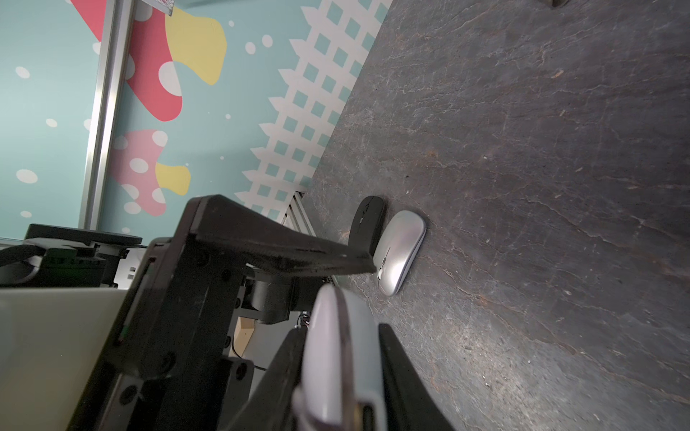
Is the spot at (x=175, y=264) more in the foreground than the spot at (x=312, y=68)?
Yes
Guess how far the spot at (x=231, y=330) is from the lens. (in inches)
5.2 inches
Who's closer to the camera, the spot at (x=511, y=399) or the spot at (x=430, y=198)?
The spot at (x=511, y=399)
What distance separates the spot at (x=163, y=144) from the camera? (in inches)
20.2 inches
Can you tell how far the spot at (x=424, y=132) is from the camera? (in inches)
13.8 inches
